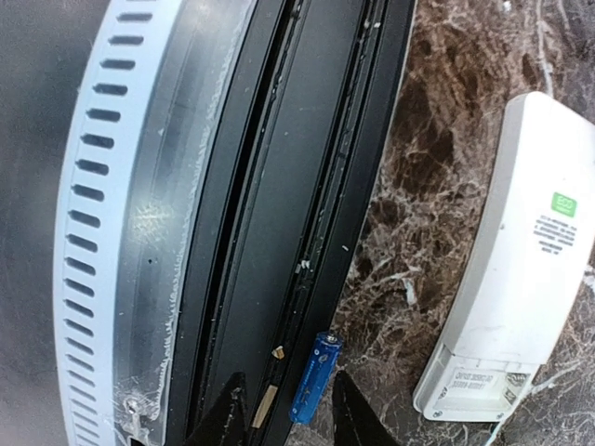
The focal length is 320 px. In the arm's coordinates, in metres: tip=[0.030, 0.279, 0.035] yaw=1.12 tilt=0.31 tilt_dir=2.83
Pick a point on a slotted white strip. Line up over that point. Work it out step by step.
Slotted white strip: pixel (102, 232)
Spot straight below the gripper: (293, 345)
Error right in the image ~ -0.076 m
Error up in the image ~ 0.045 m
Image right, in the arm's axes = (cos(yaw), sin(yaw)) = (cos(1.12), sin(1.12)) = (0.436, 0.900)
Image up, in the arm's axes = (-sin(yaw), cos(yaw)) = (-0.900, 0.436)
Move = error right * image right + error up * image up = -0.076 * (0.436, 0.900) + 0.045 * (-0.900, 0.436) = (-0.074, -0.049) m
Target = tip + move = (0.030, 0.279) + (-0.074, -0.049) = (-0.044, 0.230) m
Length of the move = sqrt((-0.074)**2 + (-0.049)**2) = 0.089 m
Lined up already (within 0.02 m)? 0.089 >= 0.02, so no
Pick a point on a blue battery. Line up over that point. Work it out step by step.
Blue battery: pixel (314, 378)
Spot straight below the gripper: (293, 345)
Error right in the image ~ 0.009 m
Error up in the image ~ -0.010 m
Image right, in the arm's axes = (cos(yaw), sin(yaw)) = (cos(1.12), sin(1.12)) = (0.436, 0.900)
Image up, in the arm's axes = (-sin(yaw), cos(yaw)) = (-0.900, 0.436)
Move = error right * image right + error up * image up = 0.009 * (0.436, 0.900) + (-0.010) * (-0.900, 0.436) = (0.013, 0.004) m
Target = tip + move = (0.030, 0.279) + (0.013, 0.004) = (0.043, 0.283) m
Length of the move = sqrt(0.013**2 + 0.004**2) = 0.014 m
Lined up already (within 0.02 m)? 0.014 < 0.02, so yes
